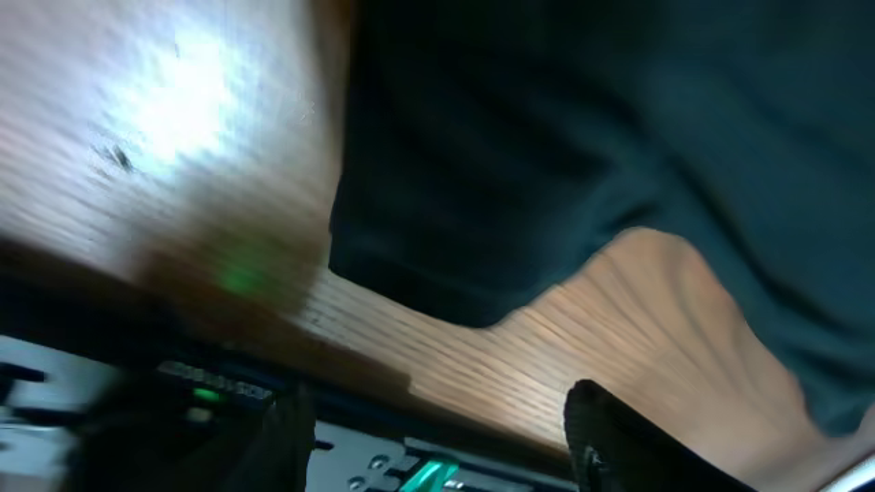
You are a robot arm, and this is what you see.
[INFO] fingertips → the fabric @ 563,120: 12.1 centimeters
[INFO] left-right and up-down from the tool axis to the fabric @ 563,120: right by 4.8 centimeters, up by 4.1 centimeters
